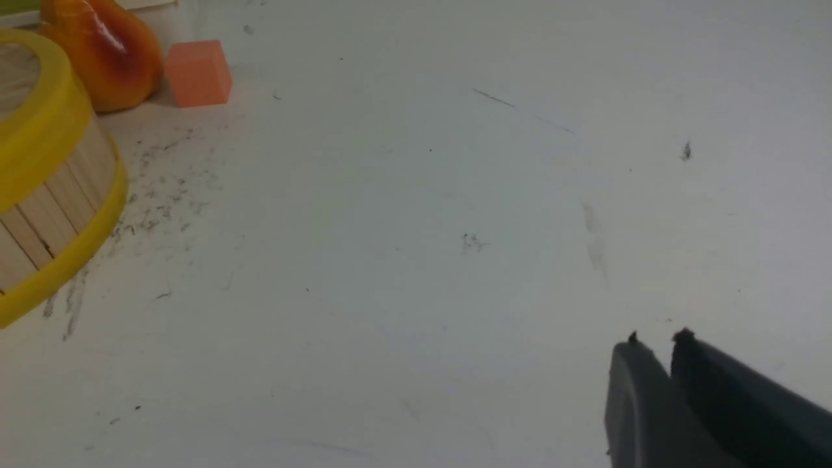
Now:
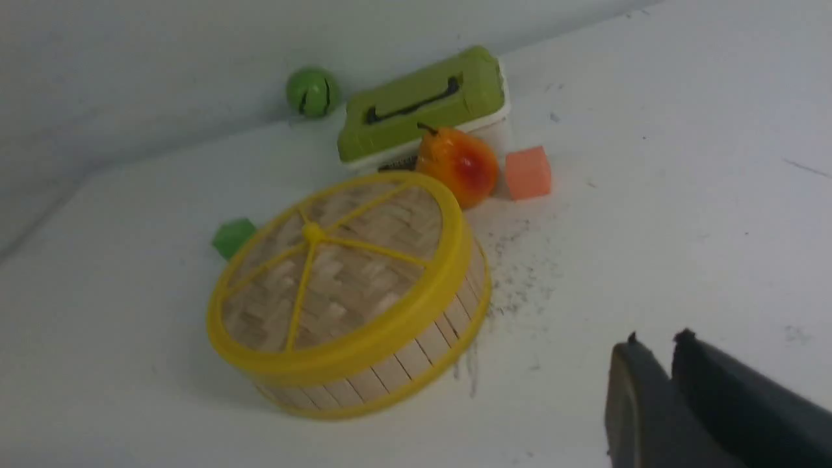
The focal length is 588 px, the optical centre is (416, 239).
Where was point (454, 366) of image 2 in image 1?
[47, 300]
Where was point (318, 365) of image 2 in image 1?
out of view
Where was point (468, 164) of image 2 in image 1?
[115, 44]
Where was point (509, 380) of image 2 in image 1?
[121, 312]
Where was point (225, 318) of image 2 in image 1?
out of view
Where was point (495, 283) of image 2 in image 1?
[131, 197]
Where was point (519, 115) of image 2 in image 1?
[207, 24]
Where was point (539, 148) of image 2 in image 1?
[215, 42]
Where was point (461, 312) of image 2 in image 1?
[52, 213]
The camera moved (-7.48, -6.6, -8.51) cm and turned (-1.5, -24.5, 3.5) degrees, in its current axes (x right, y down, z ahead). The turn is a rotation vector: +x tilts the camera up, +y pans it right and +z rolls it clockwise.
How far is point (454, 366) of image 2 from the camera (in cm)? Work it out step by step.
Same point in image 1: (47, 300)
Lens distortion: small
Corrected for the turn = (47, 300) rotated by (1.5, 24.5, -3.5) degrees = (341, 289)
Shift in x = 341 - 454 = -113 px
Pixels from centre = 341 - 416 = -75 px
Depth = (focal length * move right - pixels from centre * move ahead) / shift = (588 * (-7.48) - (-75) * (-8.51)) / (-113) = (-4398.24 - 638.25) / (-113) = -5036.49 / (-113) = 44.6 cm
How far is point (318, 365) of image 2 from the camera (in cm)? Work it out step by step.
Same point in image 1: out of view, so can't triangulate
Depth ~ 38.7 cm
